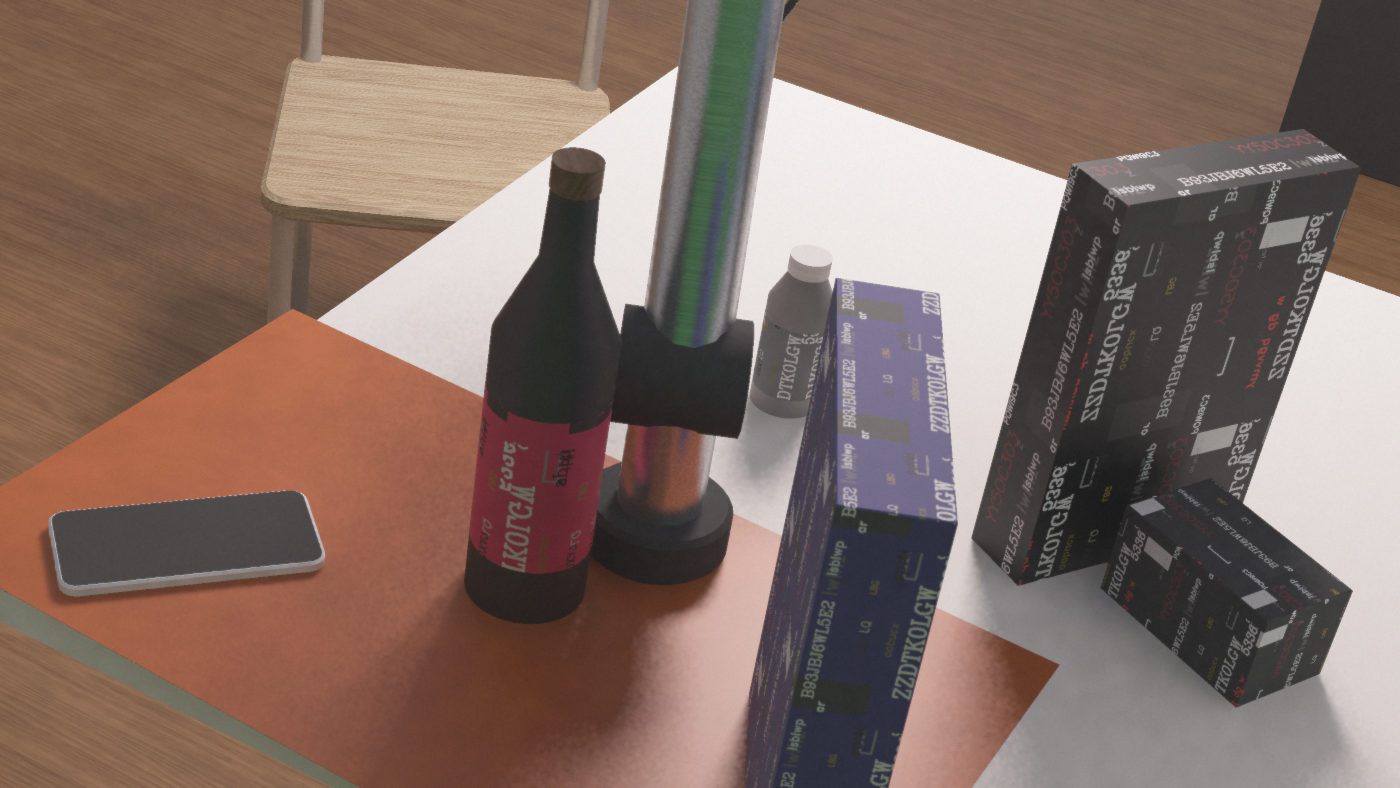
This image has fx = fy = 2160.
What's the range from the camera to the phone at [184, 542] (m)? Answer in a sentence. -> I'd say 1.33 m.
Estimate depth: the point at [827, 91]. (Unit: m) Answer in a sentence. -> I'd estimate 4.18 m.
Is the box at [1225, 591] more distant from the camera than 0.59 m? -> yes
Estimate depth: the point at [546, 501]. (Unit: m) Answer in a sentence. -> Its depth is about 1.27 m.
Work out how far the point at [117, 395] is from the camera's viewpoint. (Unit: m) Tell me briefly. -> Estimated at 3.02 m.
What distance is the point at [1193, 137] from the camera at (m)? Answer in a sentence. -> The depth is 4.25 m.
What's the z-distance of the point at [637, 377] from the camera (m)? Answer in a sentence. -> That's 1.30 m.
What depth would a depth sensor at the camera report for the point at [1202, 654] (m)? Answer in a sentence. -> It's roughly 1.37 m from the lens.
